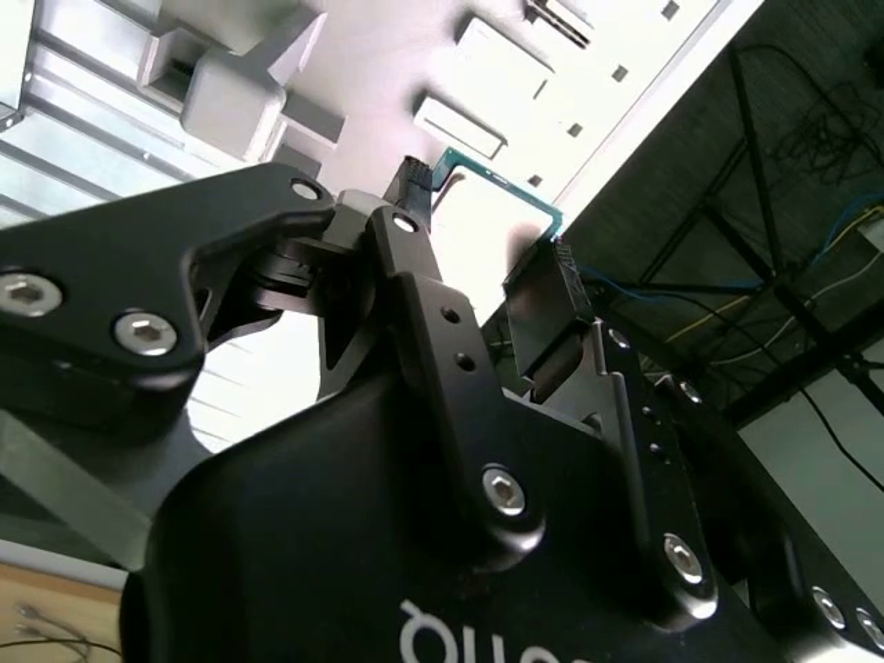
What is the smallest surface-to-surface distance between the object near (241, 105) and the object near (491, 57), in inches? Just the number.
3
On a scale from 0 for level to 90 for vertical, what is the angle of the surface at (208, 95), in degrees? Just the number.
1
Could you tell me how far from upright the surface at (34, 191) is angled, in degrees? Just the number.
90
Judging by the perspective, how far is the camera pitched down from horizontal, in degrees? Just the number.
51
